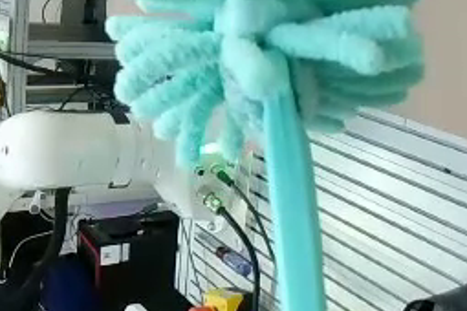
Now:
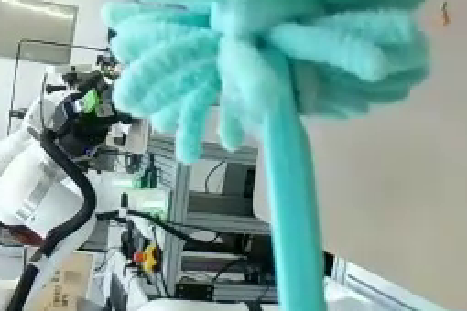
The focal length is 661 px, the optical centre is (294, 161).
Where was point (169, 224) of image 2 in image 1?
[10, 54]
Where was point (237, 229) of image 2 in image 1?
[79, 55]
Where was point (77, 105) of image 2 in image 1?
out of view
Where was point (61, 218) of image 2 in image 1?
out of view
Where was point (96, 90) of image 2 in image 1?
out of view
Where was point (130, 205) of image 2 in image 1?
out of view
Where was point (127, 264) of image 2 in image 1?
out of view
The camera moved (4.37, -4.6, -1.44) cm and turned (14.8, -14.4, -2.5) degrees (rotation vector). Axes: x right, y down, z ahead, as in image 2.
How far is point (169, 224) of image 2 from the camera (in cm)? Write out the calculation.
Same point in image 1: (10, 54)
Lens distortion: too large to triangulate
Estimated depth ≈ 236.6 cm
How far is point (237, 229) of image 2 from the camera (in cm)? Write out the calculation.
Same point in image 1: (79, 55)
Lens distortion: too large to triangulate
Estimated depth ≈ 249.9 cm
